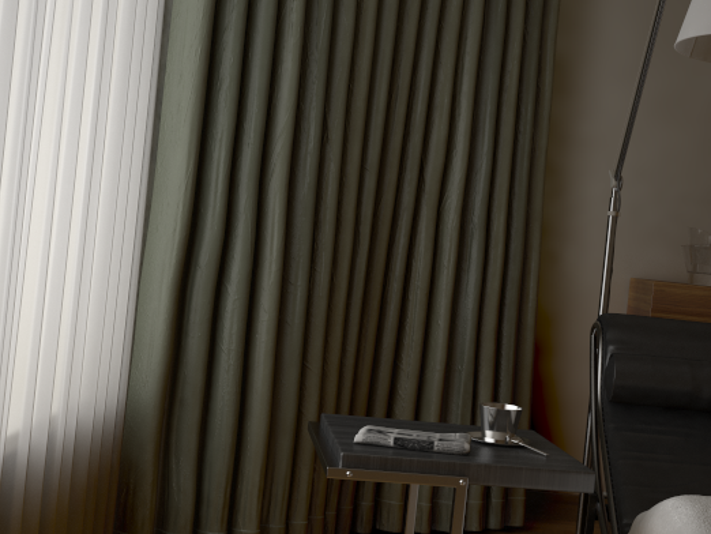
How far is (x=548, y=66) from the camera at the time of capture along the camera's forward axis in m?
4.08

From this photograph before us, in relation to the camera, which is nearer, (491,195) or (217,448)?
(217,448)

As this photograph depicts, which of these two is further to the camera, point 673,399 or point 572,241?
point 572,241

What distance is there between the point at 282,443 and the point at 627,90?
187 cm

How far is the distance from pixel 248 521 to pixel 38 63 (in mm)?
1589

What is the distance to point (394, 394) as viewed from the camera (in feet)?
12.6

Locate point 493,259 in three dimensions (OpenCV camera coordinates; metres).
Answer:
(0.46, -0.03, 3.96)

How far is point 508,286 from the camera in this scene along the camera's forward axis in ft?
13.2

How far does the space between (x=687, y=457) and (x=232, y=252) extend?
130 centimetres

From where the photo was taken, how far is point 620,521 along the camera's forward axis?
2.85 m

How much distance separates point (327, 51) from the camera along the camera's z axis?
11.1 feet

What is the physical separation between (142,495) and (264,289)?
2.05ft

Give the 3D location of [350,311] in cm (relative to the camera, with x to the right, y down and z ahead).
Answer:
(-1, 13, 359)

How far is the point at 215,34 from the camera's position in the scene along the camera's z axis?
3.18 metres

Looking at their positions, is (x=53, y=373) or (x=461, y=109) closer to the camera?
(x=53, y=373)

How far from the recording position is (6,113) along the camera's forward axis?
6.38 ft

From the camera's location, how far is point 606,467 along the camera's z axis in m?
3.05

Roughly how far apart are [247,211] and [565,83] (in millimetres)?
1588

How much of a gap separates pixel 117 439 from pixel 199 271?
1.57 ft

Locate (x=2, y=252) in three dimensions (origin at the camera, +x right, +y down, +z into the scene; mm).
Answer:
(-590, -25, 2043)

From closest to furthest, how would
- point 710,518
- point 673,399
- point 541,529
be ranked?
point 710,518 → point 673,399 → point 541,529

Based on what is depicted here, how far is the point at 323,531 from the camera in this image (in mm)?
3613

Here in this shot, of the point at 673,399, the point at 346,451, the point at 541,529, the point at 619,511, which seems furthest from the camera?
the point at 541,529
